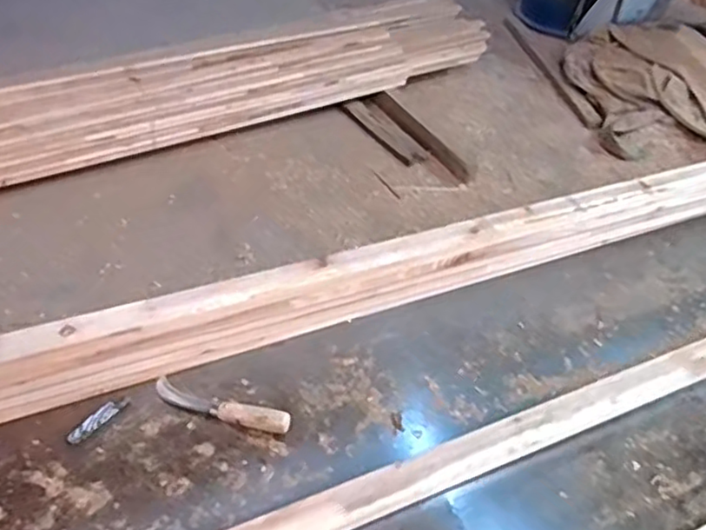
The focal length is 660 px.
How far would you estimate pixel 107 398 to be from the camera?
0.81 metres

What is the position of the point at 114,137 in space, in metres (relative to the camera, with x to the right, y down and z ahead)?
(-0.853, -0.454, 2.356)

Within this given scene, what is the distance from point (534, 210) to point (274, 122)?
1.90m

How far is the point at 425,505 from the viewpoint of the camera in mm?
726

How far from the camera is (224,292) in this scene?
0.81 metres

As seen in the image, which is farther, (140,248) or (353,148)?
(353,148)

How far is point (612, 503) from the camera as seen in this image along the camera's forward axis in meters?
0.74

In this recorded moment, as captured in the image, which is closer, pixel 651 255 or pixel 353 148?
pixel 651 255

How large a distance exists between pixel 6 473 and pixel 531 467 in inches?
23.12

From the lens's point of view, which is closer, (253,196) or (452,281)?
(452,281)

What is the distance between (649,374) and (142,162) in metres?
1.97

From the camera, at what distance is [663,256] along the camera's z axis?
108.1 cm

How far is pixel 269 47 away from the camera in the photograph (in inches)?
106.36

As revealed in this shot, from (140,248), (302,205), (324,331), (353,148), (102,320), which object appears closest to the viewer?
(102,320)

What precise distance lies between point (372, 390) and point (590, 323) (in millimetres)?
351

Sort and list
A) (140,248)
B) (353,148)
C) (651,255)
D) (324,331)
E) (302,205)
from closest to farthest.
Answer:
1. (324,331)
2. (651,255)
3. (140,248)
4. (302,205)
5. (353,148)

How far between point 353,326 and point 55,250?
1.51 meters

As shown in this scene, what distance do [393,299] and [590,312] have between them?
294mm

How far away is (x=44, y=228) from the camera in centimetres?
214.9

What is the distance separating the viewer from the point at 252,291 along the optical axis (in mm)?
823

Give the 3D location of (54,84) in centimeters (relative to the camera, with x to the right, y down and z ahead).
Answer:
(-109.2, -65.9, 241.3)

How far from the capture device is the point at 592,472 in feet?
2.50

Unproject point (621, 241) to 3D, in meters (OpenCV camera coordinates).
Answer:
(0.450, -0.039, 1.105)
